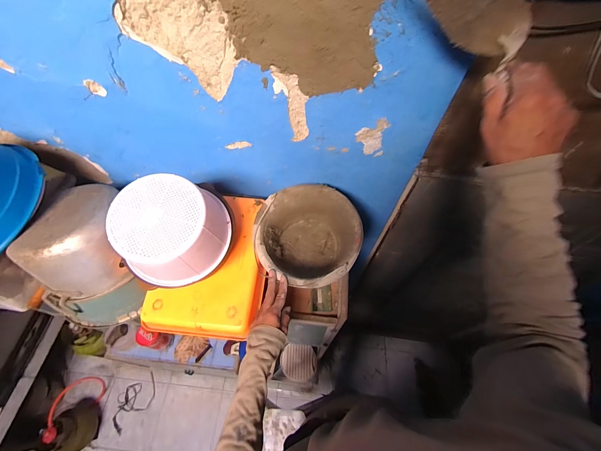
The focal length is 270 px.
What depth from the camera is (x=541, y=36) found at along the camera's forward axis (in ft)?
1.400

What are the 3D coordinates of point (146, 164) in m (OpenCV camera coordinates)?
(-0.407, -0.160, 0.719)

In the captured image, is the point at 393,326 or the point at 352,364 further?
the point at 352,364

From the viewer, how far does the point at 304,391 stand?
2010 millimetres

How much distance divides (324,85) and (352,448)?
526mm

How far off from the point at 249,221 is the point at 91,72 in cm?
42.1

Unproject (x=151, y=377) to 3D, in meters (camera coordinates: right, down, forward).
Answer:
(-1.136, 1.157, 2.071)

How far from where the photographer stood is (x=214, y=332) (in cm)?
58.5

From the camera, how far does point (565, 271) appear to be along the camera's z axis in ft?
1.032

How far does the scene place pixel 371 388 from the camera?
2009 millimetres

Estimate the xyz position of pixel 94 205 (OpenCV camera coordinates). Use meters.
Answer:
(-0.432, -0.041, 0.570)

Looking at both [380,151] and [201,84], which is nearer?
[201,84]

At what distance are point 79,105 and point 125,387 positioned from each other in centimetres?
223.5

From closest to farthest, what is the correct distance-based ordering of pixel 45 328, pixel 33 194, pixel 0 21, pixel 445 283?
pixel 0 21 → pixel 33 194 → pixel 445 283 → pixel 45 328

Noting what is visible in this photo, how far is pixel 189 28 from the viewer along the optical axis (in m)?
0.435

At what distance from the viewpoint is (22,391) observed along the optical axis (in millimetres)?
1579

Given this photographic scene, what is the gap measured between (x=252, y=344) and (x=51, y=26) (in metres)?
0.638

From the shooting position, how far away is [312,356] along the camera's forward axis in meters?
1.374

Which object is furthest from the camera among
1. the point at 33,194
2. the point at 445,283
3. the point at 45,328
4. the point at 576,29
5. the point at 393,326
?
the point at 45,328

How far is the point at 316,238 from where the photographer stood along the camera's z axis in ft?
2.513

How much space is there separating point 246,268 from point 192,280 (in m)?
0.131

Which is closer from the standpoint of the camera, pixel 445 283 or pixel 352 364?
pixel 445 283

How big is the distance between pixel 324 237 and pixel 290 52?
459 mm
